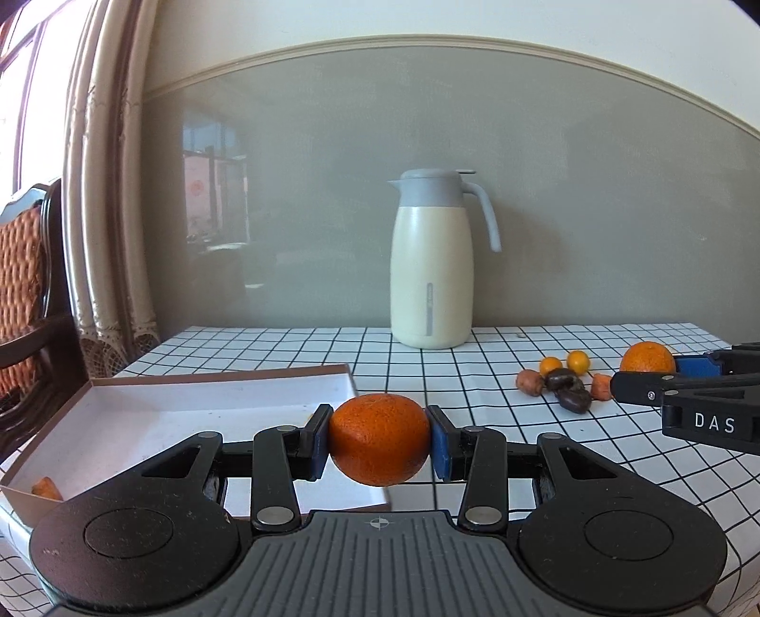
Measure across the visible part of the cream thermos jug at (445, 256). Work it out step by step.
Actual span ~ 27.0 cm
Opposite edges: (445, 170), (446, 348)
Span in pixels = sqrt((446 - 445)**2 + (348 - 170)**2) = 178 px
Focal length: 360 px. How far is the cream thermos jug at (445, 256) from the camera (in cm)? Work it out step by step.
Distance from the camera = focal length * actual span / span in pixels = 360 * 27.0 / 178 = 54.6 cm
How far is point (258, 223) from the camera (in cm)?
64.1
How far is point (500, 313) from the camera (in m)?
0.65
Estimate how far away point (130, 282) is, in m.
0.60
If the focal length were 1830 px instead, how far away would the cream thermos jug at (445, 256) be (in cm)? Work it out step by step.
Distance from the camera = focal length * actual span / span in pixels = 1830 * 27.0 / 178 = 277.6 cm
